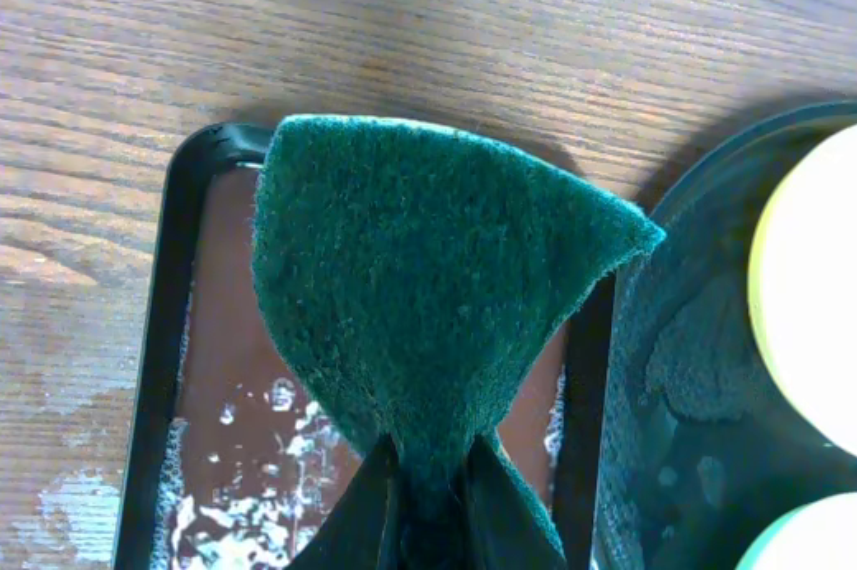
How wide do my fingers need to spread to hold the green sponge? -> 5.8 cm.
